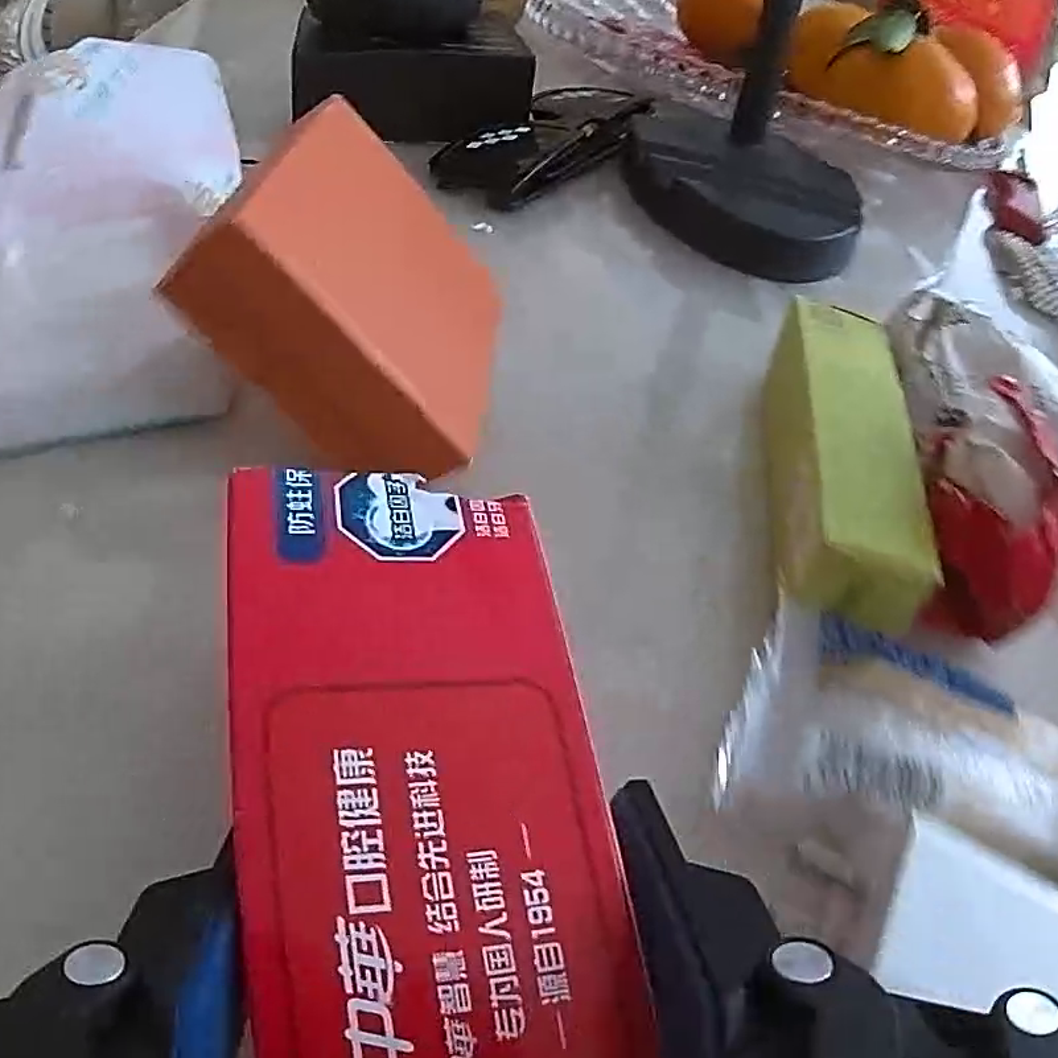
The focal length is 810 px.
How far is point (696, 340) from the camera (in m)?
0.227
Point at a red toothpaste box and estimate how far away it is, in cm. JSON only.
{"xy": [449, 1008], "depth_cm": 8.4}
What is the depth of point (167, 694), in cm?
14.6
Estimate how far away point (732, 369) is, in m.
0.220
